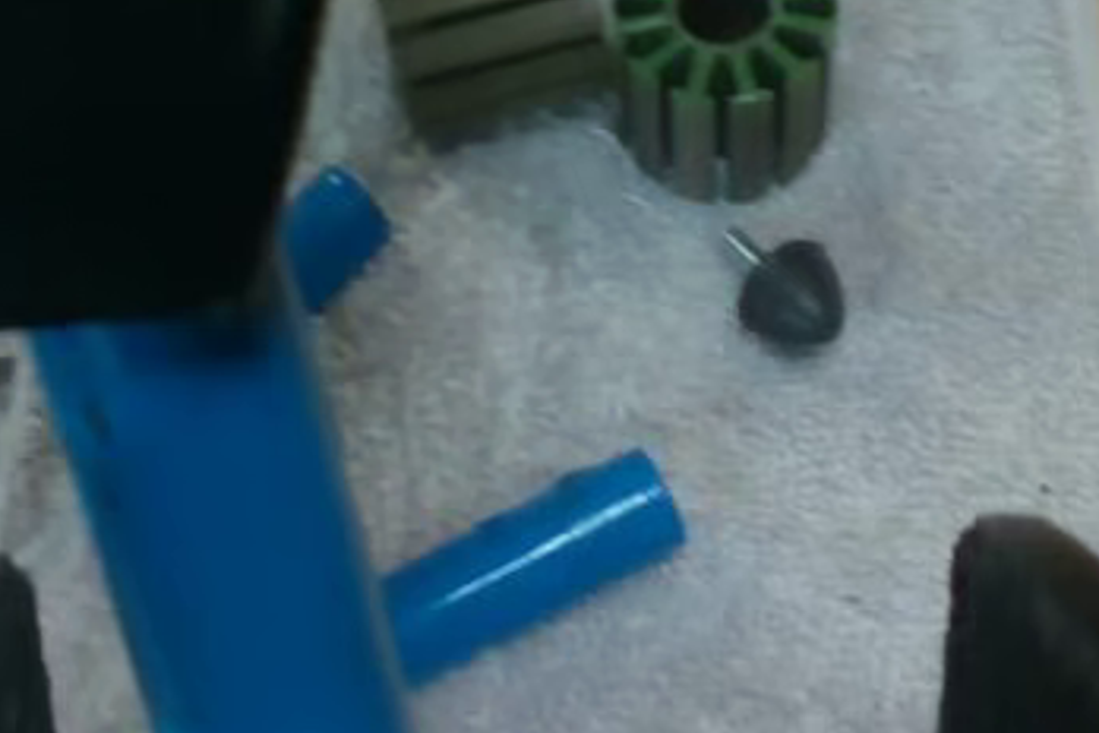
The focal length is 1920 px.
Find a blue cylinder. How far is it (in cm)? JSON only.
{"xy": [604, 526], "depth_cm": 32.5}
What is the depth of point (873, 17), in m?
0.379
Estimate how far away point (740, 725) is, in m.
0.319
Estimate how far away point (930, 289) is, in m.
0.351
